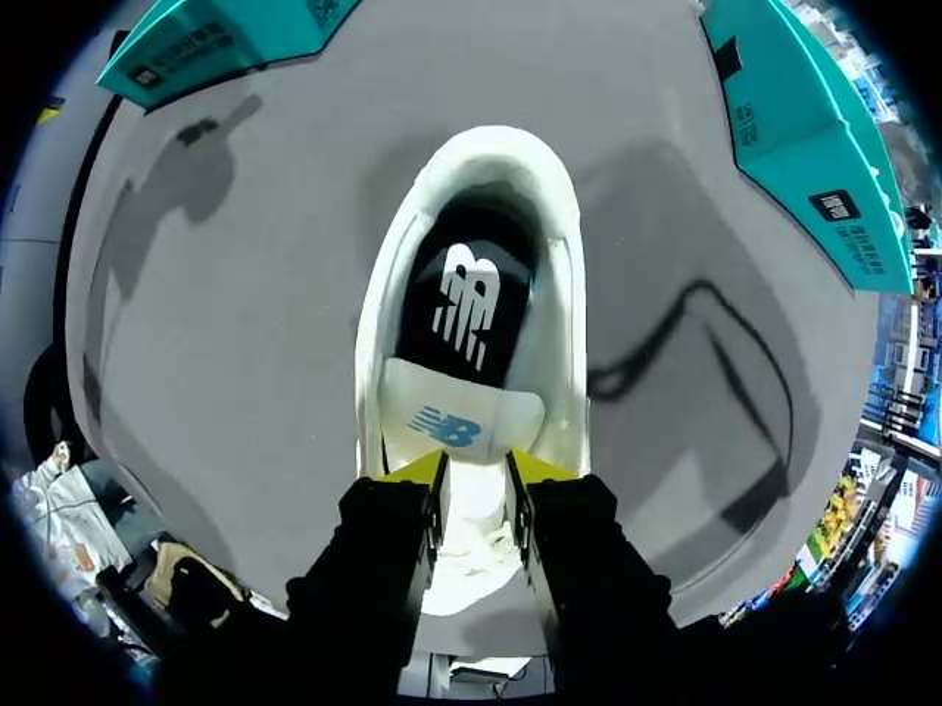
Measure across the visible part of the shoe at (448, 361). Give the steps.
True span ≈ 8.5 cm
Edges: (354, 364), (584, 359)
Span in pixels = √((584 - 354)² + (364 - 359)²) = 230 px
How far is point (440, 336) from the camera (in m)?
0.151
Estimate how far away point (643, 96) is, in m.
0.177
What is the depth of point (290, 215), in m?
0.183
